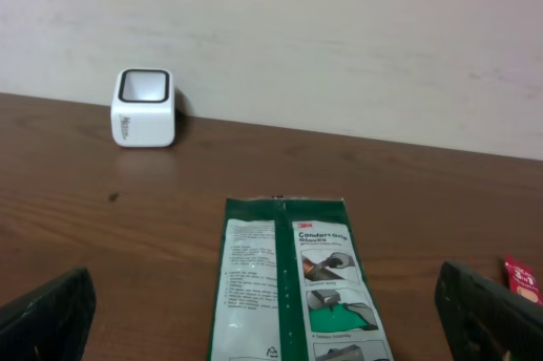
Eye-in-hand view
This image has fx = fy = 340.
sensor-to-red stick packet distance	331 mm
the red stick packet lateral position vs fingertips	257 mm to the right
